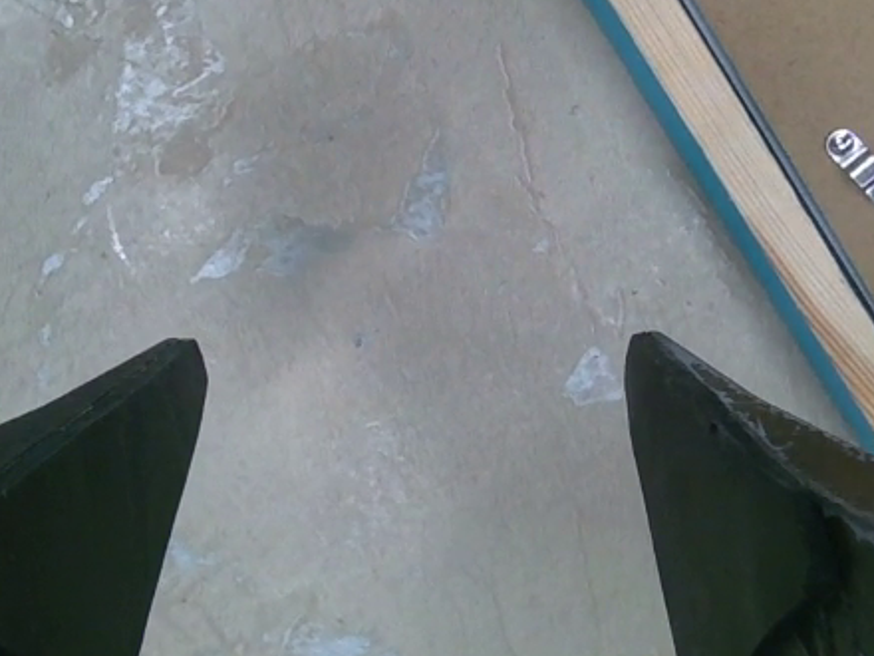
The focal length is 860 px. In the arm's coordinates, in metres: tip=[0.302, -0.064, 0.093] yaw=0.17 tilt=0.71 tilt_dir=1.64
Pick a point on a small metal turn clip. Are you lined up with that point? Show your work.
Small metal turn clip: pixel (861, 165)
Spot straight below the gripper: (402, 265)
Offset right in the picture ≈ 0.114 m
Offset up in the picture ≈ 0.028 m
Picture right, in the arm's axes = (cos(yaw), sin(yaw)) = (cos(0.17), sin(0.17)) = (0.986, 0.169)
Picture up, in the arm's axes = (-sin(yaw), cos(yaw)) = (-0.169, 0.986)
Move = offset right · picture right + offset up · picture up = 0.114 · (0.986, 0.169) + 0.028 · (-0.169, 0.986) = (0.108, 0.047) m
New position = tip + move = (0.302, -0.064) + (0.108, 0.047) = (0.410, -0.017) m
Distance to move = √(0.108² + 0.047²) = 0.118 m
Lined up (within 0.02 m)? 0.118 ≥ 0.02, so no
